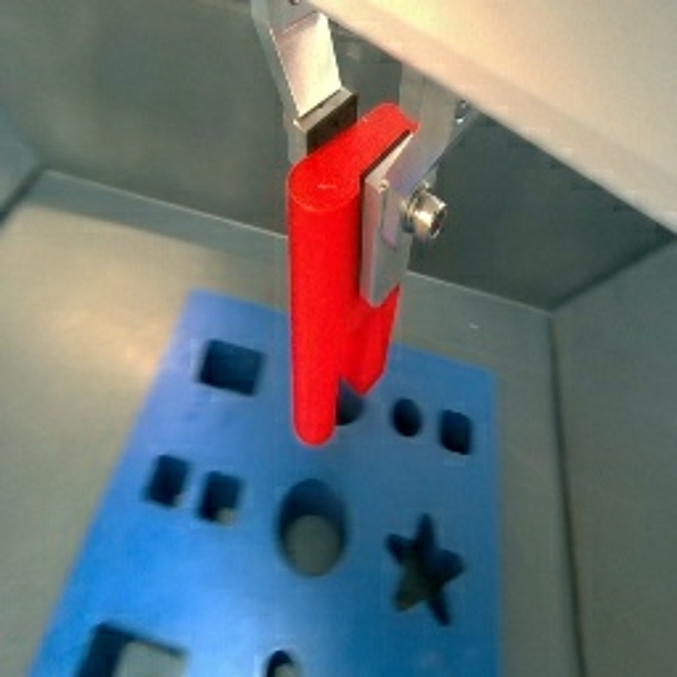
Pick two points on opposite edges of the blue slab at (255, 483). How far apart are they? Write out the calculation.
Physical span ≈ 23.4 cm
Edges: (112, 483), (495, 483)
Apparent span = 495 − 112 = 383 px
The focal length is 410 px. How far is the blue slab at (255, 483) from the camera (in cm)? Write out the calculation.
Depth = focal length × physical span / apparent span = 410 × 23.4 / 383 = 25.0 cm
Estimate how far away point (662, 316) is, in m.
0.30
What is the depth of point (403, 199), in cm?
11.3
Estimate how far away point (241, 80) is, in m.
0.34
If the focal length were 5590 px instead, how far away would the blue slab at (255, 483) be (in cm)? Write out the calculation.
Depth = focal length × physical span / apparent span = 5590 × 23.4 / 383 = 341.5 cm
